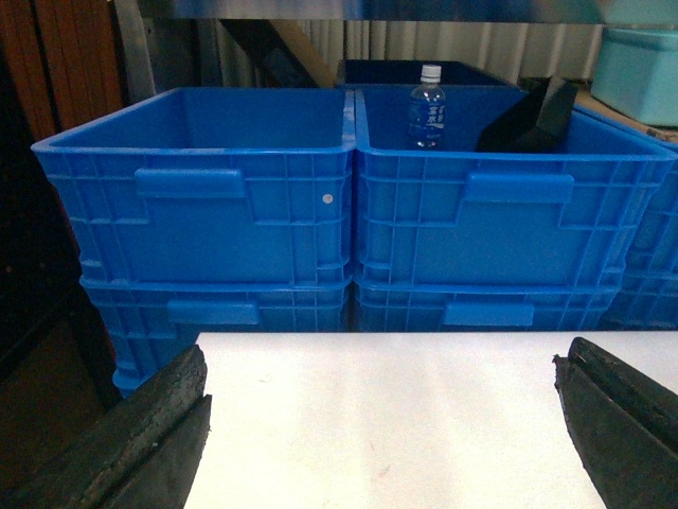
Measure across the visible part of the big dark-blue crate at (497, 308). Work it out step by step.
Real size ≈ 29.6 cm
Edges: (356, 305), (603, 312)
Size in the image = √((603 − 356)² + (312 − 305)²) = 247 px
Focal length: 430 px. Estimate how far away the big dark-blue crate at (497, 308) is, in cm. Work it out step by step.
Depth = focal length × real size / size in the image = 430 × 29.6 / 247 = 51.5 cm
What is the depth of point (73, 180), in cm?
41.7
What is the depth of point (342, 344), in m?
0.481
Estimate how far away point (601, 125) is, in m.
0.538
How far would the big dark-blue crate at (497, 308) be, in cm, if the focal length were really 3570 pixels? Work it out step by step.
Depth = focal length × real size / size in the image = 3570 × 29.6 / 247 = 427.8 cm
